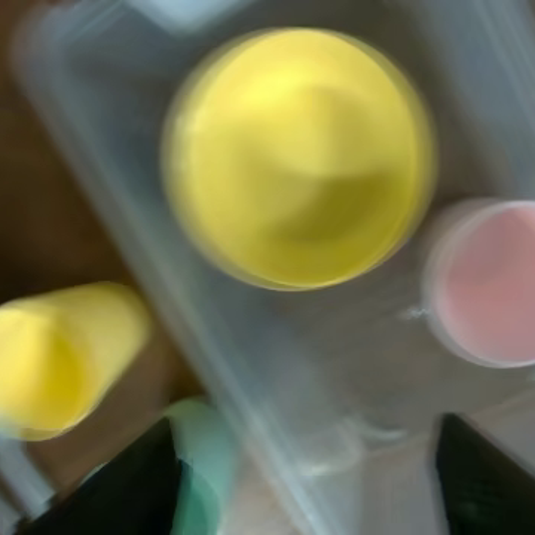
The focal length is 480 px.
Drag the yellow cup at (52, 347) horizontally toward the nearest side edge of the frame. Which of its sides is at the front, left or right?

left

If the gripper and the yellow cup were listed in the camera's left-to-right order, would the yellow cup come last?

no

